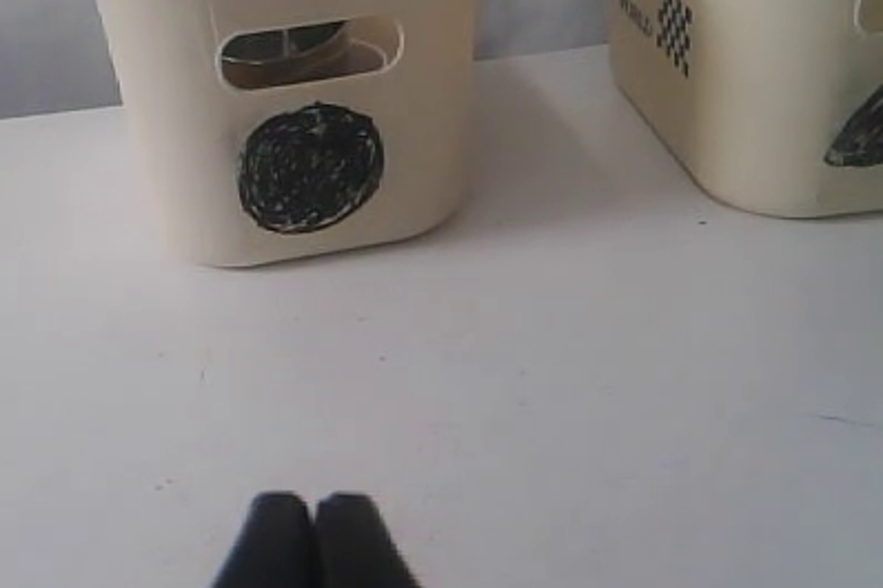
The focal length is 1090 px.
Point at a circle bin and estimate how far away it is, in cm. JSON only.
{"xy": [273, 163], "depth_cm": 48.6}
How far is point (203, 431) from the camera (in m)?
0.42
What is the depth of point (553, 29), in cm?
78.2
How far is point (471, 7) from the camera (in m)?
0.48
